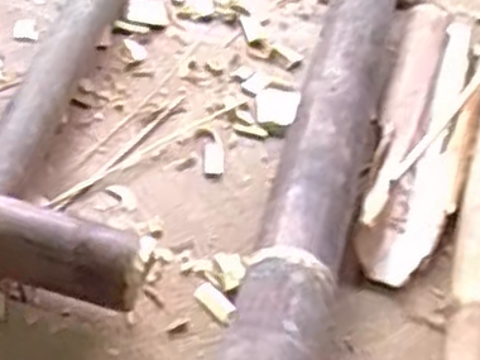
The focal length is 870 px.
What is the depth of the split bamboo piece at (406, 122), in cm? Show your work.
Edge pixels: (447, 15), (389, 287)
True size: about 25.8 cm
Size in pixels = sqrt((447 - 389)^2 + (287 - 15)^2) = 278 px
Distance from the camera = focal length * true size / size in pixels = 870 * 25.8 / 278 = 80.7 cm
